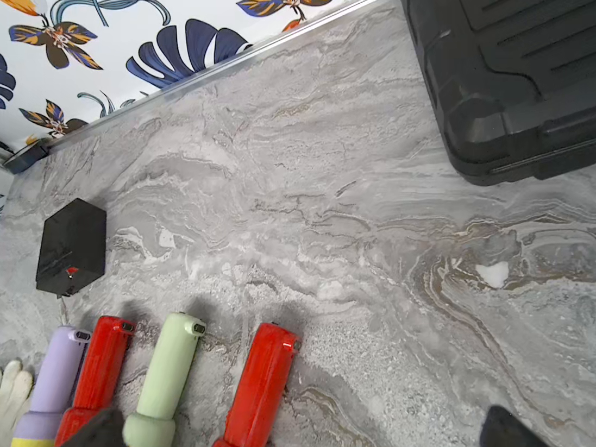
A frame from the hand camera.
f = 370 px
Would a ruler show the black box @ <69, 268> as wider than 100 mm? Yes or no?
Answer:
No
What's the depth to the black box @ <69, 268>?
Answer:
About 450 mm
